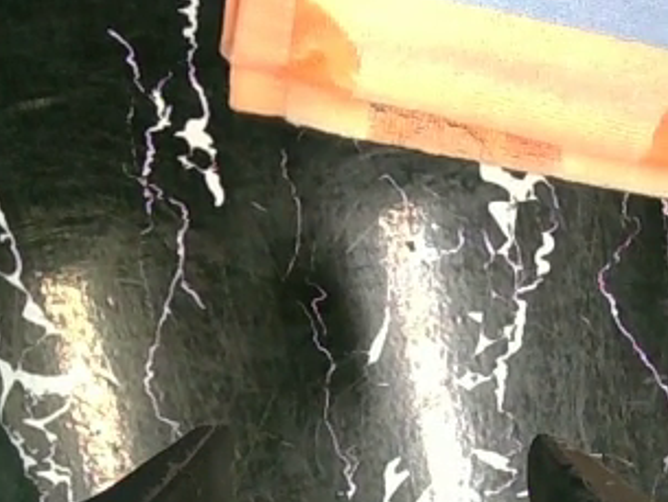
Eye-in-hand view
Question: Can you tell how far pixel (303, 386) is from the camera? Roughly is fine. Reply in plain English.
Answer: Somewhere near 0.27 m.

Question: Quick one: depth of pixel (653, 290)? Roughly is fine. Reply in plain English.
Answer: About 0.28 m.

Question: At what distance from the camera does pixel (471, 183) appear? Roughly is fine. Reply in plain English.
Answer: Its depth is about 0.27 m.

